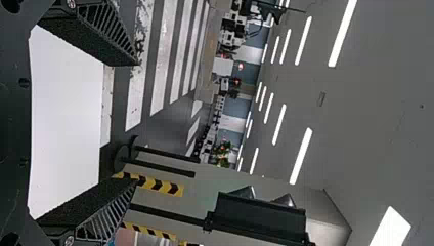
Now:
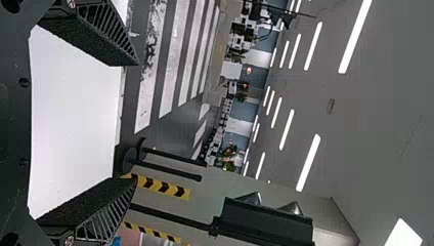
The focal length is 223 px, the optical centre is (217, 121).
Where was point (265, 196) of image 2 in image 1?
[258, 189]
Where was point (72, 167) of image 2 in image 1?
[54, 160]
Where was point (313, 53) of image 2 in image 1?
[303, 48]
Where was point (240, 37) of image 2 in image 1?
[230, 33]
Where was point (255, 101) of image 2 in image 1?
[247, 98]
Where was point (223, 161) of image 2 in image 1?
[217, 158]
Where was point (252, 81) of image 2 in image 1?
[244, 77]
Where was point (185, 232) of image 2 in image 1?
[180, 228]
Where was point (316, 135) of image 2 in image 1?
[308, 129]
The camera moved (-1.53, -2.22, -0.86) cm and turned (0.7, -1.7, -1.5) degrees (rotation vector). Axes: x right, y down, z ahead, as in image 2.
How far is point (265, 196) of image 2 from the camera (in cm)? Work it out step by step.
In image 1: (258, 189)
Lens distortion: small
With the camera's turn undone = (258, 189) rotated by (-0.7, 1.7, 1.5) degrees = (263, 194)
Disparity in x = 263 − 265 = -2 px, too small to triangulate
Depth by eye ≈ 281.1 cm
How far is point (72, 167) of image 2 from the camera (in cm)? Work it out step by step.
In image 1: (54, 160)
Lens distortion: small
With the camera's turn undone = (54, 160) rotated by (-0.7, 1.7, 1.5) degrees = (63, 158)
Disparity in x = 63 − 72 = -9 px, too small to triangulate
Depth by eye ≈ 50.9 cm
